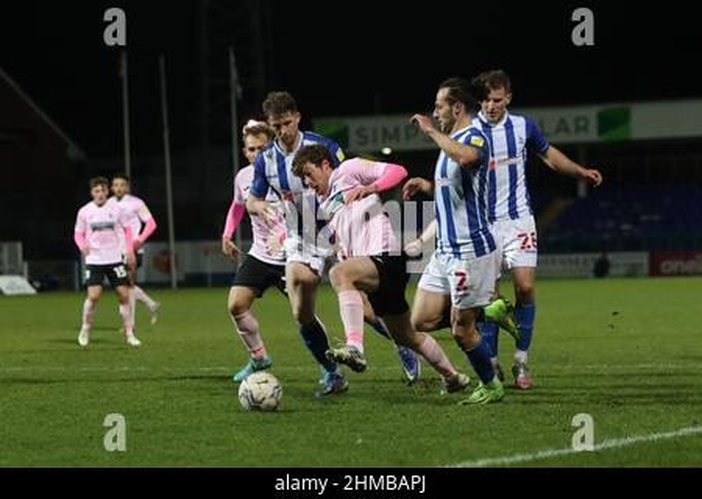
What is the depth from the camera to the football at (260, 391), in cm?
1753.1
